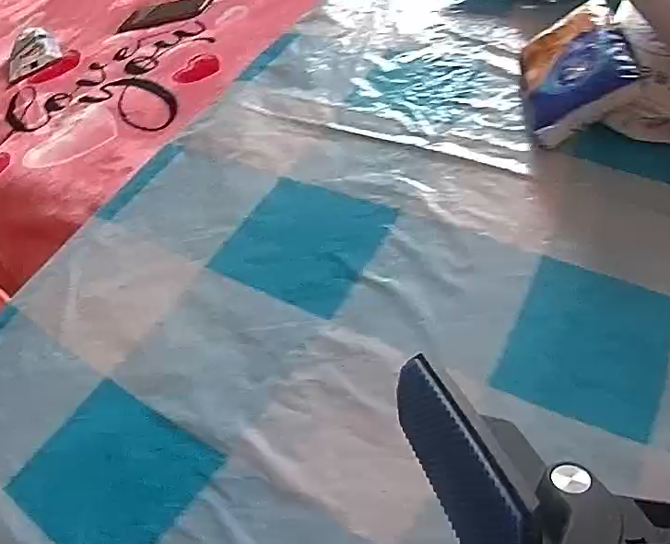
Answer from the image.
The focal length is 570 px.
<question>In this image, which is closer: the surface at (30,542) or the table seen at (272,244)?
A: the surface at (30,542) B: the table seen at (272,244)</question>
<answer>A</answer>
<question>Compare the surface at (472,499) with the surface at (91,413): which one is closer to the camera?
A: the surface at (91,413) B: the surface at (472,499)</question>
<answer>B</answer>
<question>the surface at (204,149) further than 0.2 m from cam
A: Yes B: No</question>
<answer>A</answer>
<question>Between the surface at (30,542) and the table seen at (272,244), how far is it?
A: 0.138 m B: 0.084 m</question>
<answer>A</answer>
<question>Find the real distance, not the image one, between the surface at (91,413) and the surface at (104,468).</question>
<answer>0.022 m</answer>
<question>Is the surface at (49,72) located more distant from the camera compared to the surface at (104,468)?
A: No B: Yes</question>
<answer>B</answer>
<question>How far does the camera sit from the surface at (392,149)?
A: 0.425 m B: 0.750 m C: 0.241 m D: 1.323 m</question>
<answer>C</answer>
